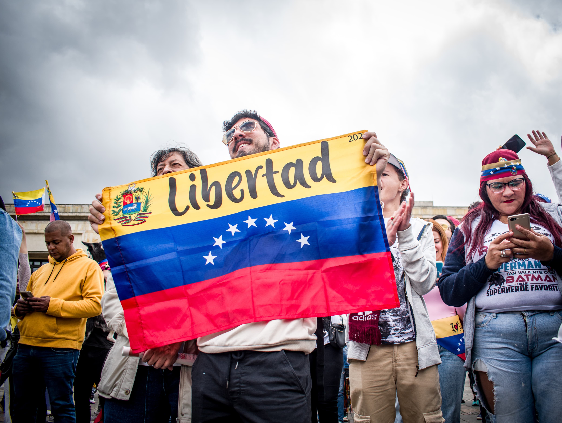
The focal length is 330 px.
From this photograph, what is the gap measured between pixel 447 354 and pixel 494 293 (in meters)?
1.02

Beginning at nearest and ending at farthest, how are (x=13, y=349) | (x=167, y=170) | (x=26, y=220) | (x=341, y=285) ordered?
1. (x=341, y=285)
2. (x=167, y=170)
3. (x=13, y=349)
4. (x=26, y=220)

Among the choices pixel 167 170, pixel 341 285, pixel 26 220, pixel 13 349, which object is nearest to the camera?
pixel 341 285

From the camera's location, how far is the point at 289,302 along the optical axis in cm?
198

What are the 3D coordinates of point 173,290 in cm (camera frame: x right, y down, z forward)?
(-71, 53, 218)

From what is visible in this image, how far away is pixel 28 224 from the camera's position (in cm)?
2112

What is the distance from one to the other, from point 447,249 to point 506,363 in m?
1.05

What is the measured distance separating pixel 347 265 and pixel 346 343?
90 centimetres

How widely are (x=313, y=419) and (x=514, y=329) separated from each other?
1.54 m

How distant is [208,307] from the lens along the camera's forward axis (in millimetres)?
2066

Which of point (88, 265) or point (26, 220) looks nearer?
point (88, 265)

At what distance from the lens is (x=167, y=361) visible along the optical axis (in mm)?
2145

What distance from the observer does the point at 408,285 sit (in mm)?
2510

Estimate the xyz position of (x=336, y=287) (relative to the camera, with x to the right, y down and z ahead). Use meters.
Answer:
(0.35, 0.48, 2.06)

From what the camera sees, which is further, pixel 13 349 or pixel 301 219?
pixel 13 349

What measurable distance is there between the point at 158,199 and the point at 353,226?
55.6 inches

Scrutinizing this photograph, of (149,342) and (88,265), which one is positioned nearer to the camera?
(149,342)

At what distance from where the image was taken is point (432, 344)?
2.35 m

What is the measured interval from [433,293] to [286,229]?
207 centimetres

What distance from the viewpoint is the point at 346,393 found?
4.84m

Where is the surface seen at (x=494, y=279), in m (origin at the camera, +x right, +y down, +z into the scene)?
(1.51, 0.48, 2.31)

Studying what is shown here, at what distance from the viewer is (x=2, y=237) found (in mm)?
2246

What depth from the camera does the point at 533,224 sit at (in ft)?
7.82
